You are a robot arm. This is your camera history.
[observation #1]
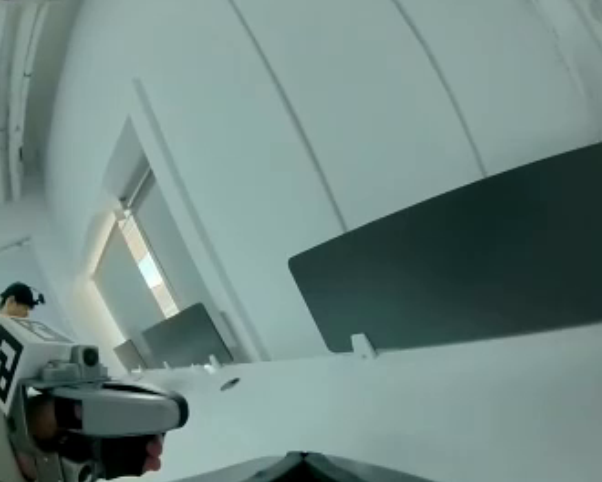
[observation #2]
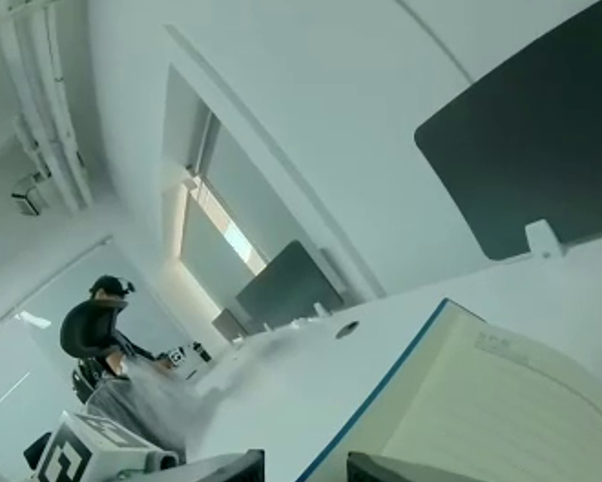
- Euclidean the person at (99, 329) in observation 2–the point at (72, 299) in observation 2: 2181 millimeters.
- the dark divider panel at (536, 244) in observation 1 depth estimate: 319 millimeters.
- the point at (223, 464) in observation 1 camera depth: 360 millimeters.
